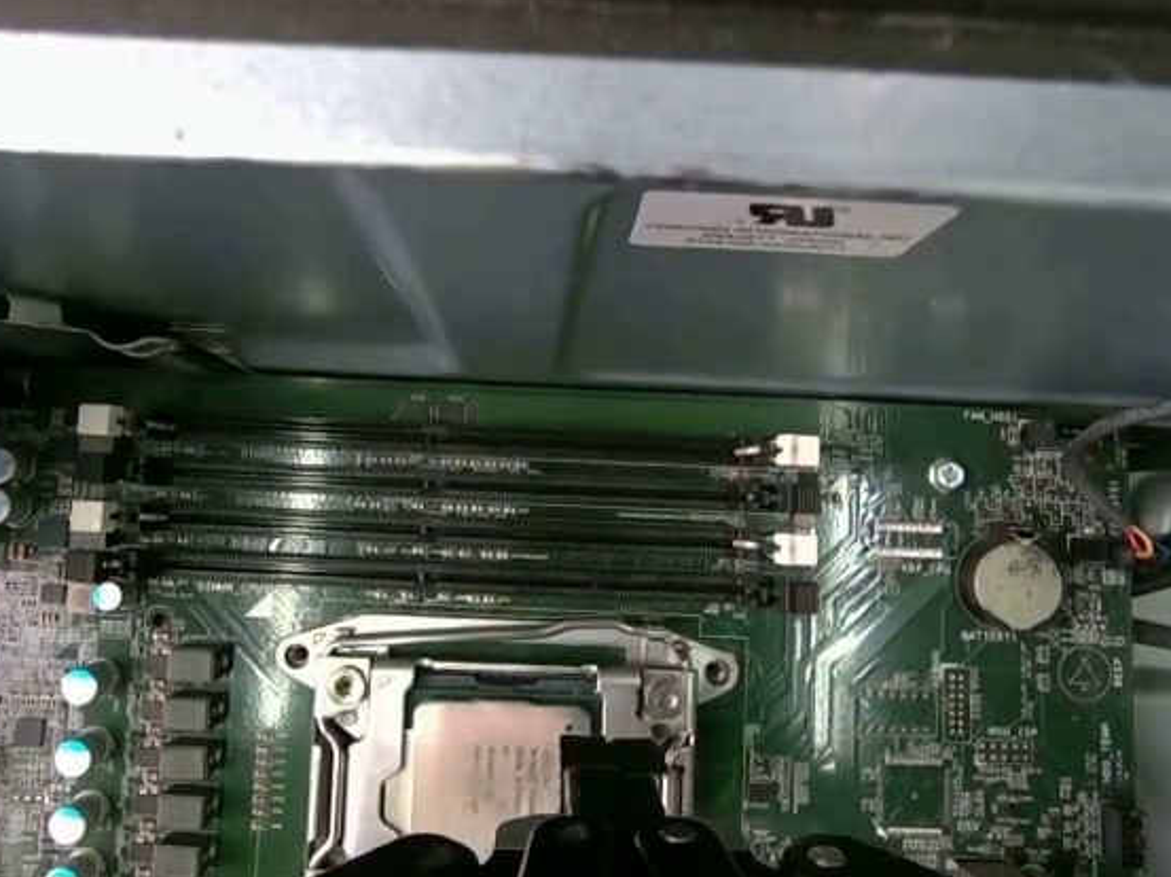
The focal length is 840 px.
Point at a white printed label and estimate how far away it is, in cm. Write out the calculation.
Location: (723, 221)
Endpoints: (637, 216), (933, 231)
Apparent size = sqrt((933 - 637)**2 + (231 - 216)**2) = 296 px
Physical size ~ 3.0 cm
Depth = focal length * physical size / apparent size = 840 * 3.0 / 296 = 8.5 cm
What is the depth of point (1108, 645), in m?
0.19
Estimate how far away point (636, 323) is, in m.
0.13
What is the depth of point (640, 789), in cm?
12.5
